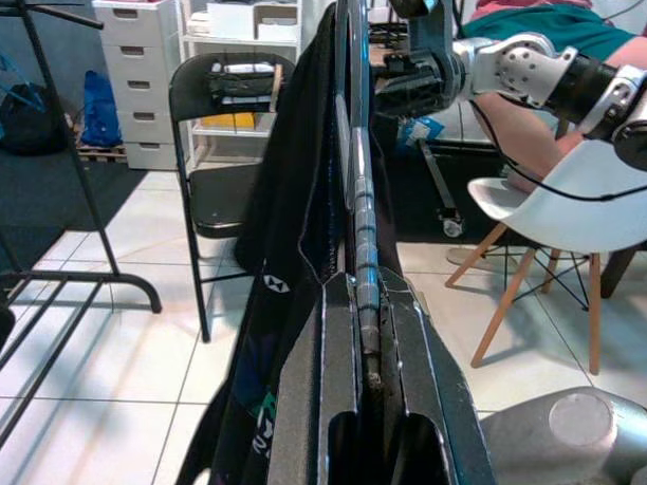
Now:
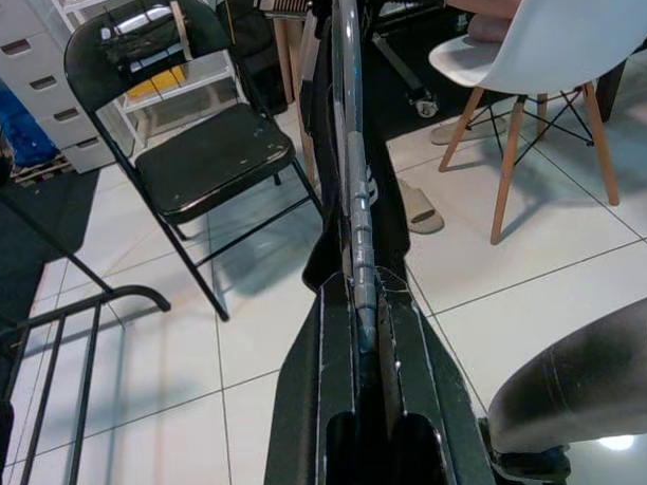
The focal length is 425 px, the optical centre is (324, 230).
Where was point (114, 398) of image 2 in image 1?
[75, 373]
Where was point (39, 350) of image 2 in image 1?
[27, 303]
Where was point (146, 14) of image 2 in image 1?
[254, 65]
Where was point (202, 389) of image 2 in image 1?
[158, 395]
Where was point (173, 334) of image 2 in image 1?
[154, 335]
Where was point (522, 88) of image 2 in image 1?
[539, 236]
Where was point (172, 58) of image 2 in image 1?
[258, 105]
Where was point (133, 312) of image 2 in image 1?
[126, 302]
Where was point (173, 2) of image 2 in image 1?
[278, 65]
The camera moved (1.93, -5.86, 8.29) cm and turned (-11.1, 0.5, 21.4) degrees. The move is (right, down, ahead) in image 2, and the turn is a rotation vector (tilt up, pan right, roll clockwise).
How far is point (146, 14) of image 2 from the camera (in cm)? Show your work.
Match in image 1: (254, 65)
Lens distortion: small
Without the rotation = (254, 65) rotated by (11.1, -0.5, -21.4) degrees = (167, 6)
Shift in x = 167 - 146 = 21 px
Pixels from centre = 167 - 324 = -157 px
Depth = (focal length * move right - pixels from centre * move ahead) / shift = (425 * 1.93 - (-157) * 8.29) / 21 = (820.25 - (-1301.53)) / 21 = 2121.78 / 21 = 101.0 cm
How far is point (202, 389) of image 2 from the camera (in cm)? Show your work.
Match in image 1: (158, 395)
Lens distortion: small
Without the rotation = (158, 395) rotated by (11.1, -0.5, -21.4) degrees = (217, 354)
Shift in y = 354 - 389 = -35 px
Pixels from centre = 354 - 230 = 124 px
Depth = (focal length * move down - pixels from centre * move ahead) / shift = (425 * (-5.86) - 124 * 8.29) / (-35) = (-2490.5 - 1027.96) / (-35) = -3518.46 / (-35) = 100.5 cm
